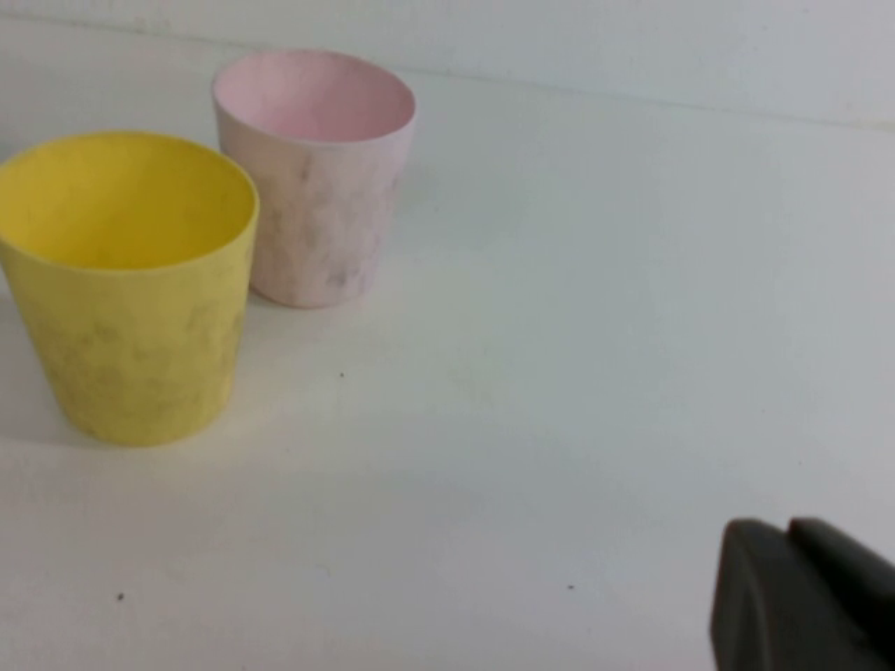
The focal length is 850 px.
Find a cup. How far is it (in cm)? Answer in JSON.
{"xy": [129, 227], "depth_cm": 29.5}
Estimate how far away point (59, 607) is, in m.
0.24
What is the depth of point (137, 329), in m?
0.24
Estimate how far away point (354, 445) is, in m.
0.31
